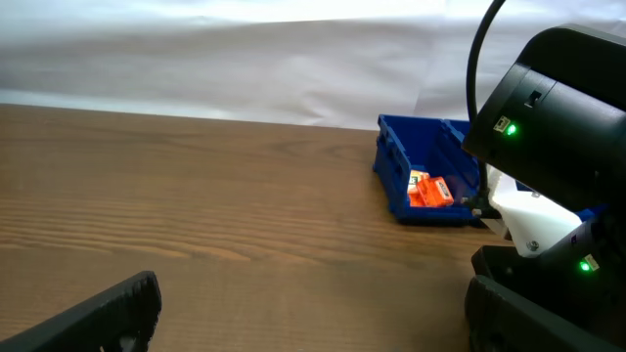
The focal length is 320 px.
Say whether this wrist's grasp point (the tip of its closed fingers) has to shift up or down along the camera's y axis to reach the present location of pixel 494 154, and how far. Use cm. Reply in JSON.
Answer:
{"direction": "up", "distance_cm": 4.6}

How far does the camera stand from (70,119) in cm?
57.0

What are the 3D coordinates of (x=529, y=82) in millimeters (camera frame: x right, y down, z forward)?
(94, -40, 132)

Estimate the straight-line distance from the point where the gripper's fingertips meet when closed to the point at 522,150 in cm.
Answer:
11.3

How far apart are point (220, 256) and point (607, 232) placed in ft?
0.970

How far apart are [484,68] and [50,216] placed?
0.676 meters

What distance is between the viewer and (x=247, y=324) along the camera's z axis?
265 millimetres

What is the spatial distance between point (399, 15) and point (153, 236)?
0.483 metres

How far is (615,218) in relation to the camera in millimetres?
143

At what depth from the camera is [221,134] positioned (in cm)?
56.3

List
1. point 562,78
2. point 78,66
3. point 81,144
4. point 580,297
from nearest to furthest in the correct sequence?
point 562,78 → point 580,297 → point 81,144 → point 78,66

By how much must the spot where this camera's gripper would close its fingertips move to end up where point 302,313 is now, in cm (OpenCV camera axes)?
(-0.3, 8.4, 18.1)

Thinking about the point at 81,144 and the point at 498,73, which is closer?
the point at 81,144

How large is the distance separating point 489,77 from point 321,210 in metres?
0.410

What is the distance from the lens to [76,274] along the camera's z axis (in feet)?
0.962

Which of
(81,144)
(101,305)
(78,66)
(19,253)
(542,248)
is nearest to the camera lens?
(101,305)

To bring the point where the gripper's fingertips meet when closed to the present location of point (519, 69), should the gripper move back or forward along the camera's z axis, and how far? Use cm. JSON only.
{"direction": "forward", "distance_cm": 3.7}

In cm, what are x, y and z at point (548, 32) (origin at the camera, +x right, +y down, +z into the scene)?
(9.7, -5.8, 12.6)

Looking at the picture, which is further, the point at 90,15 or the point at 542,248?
the point at 90,15

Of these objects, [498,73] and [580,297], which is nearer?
[580,297]

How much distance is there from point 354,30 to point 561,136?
45.8 cm

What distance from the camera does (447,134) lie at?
1.456 ft

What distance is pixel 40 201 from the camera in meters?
0.374

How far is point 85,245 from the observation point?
1.060ft

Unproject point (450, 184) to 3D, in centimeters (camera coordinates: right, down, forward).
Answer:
(19.6, 1.0, 42.9)

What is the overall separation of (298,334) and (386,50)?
0.466m

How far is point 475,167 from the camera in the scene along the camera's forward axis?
376 mm
